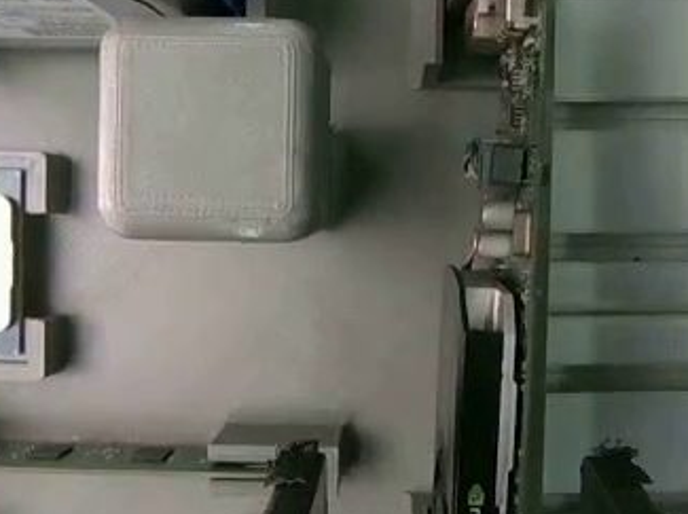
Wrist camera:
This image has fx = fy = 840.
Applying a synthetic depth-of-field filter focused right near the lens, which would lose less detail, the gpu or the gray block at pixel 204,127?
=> the gray block
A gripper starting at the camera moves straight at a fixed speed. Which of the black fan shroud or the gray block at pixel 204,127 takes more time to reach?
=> the black fan shroud
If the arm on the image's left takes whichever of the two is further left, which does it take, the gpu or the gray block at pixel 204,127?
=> the gray block
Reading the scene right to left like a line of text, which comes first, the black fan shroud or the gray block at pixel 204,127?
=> the black fan shroud
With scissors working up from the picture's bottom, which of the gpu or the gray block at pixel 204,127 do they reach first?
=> the gpu
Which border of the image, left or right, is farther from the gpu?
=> left
